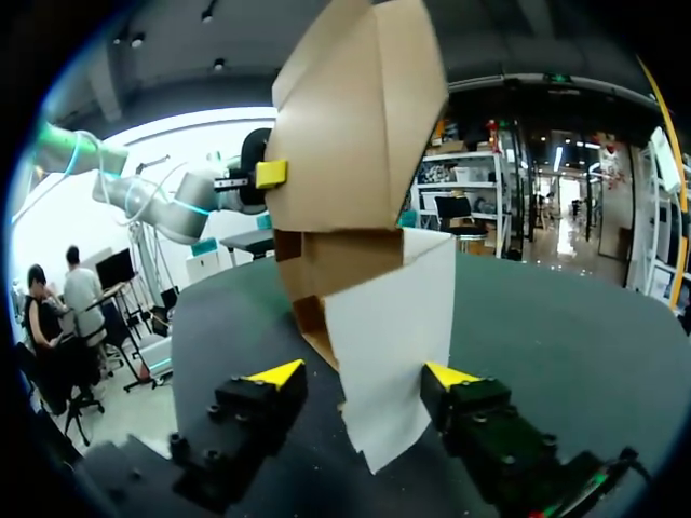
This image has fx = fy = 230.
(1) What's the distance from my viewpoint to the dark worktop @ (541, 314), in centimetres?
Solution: 25.3
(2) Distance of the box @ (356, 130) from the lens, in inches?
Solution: 3.8
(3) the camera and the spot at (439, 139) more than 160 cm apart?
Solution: Yes
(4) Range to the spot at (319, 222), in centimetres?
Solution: 14.8
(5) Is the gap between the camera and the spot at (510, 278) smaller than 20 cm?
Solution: No
